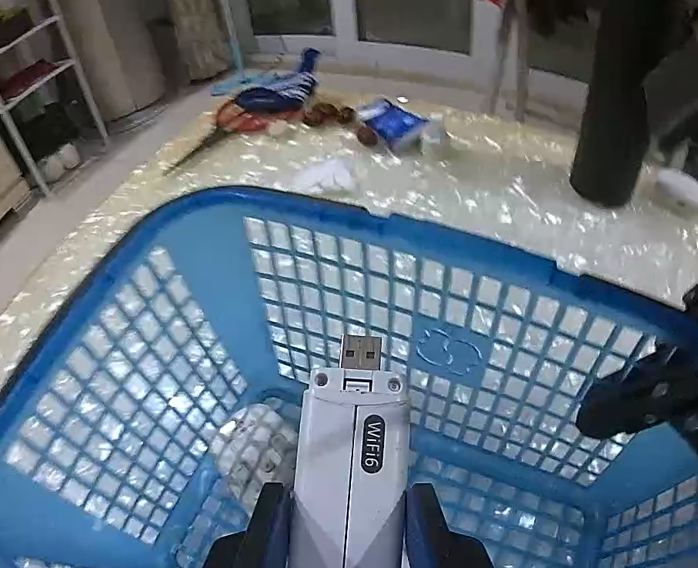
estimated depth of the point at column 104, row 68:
148 cm
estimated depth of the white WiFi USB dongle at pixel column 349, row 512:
10 cm
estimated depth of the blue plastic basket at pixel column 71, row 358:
17 cm
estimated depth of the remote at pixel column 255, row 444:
24 cm
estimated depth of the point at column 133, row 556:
18 cm
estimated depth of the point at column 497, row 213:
39 cm
